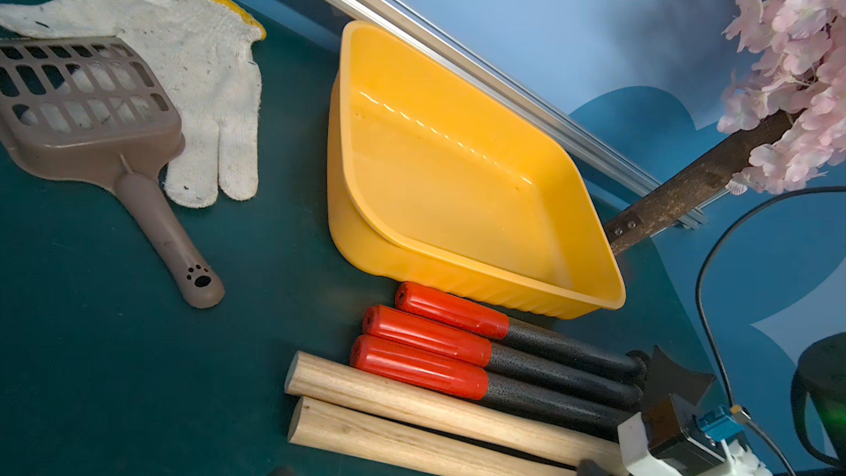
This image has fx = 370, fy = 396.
Question: Should a hand pushing the white glove toward the gripper rest on its right side, camera's view?
1. no
2. yes
Answer: 1

Question: Hand placement for shoving the white glove toward the gripper: left or right side of it, from the camera's view?
1. left
2. right
Answer: 1

Question: To tow the handle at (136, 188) toward the nearer side edge of the picture, do you pull it right?
1. no
2. yes
Answer: 1

